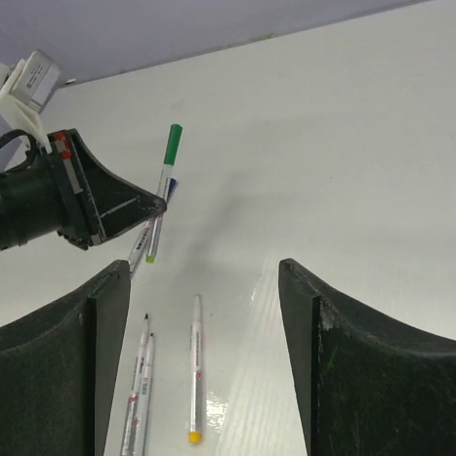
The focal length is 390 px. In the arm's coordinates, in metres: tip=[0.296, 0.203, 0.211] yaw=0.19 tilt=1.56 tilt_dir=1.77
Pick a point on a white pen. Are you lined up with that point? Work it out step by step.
White pen: at (196, 324)
Where the gripper would land if lowered vertically: (324, 389)
Offset right in the image: about -0.106 m
Offset up in the image: about 0.069 m
Image right, in the arm's axes = (cos(yaw), sin(yaw)) = (cos(0.19), sin(0.19)) = (0.982, 0.189)
Image up, in the arm's axes = (-sin(yaw), cos(yaw)) = (-0.189, 0.982)
Move = offset right * image right + offset up * image up = -0.106 * (0.982, 0.189) + 0.069 * (-0.189, 0.982) = (-0.117, 0.048) m
Target = tip + move = (0.296, 0.203) + (-0.117, 0.048) = (0.179, 0.251) m
Length of the move = sqrt((-0.117)^2 + 0.048^2) = 0.126 m
Lined up (within 0.02 m)? 0.126 >= 0.02, so no
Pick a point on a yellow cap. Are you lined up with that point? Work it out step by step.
Yellow cap: at (194, 435)
Where the gripper would land if lowered vertically: (324, 389)
Offset right in the image: about -0.107 m
Offset up in the image: about -0.024 m
Image right, in the arm's axes = (cos(yaw), sin(yaw)) = (cos(0.19), sin(0.19)) = (0.982, 0.189)
Image up, in the arm's axes = (-sin(yaw), cos(yaw)) = (-0.189, 0.982)
Move = offset right * image right + offset up * image up = -0.107 * (0.982, 0.189) + (-0.024) * (-0.189, 0.982) = (-0.101, -0.044) m
Target = tip + move = (0.296, 0.203) + (-0.101, -0.044) = (0.195, 0.159) m
Length of the move = sqrt((-0.101)^2 + (-0.044)^2) = 0.110 m
Lined up (within 0.02 m)? 0.110 >= 0.02, so no
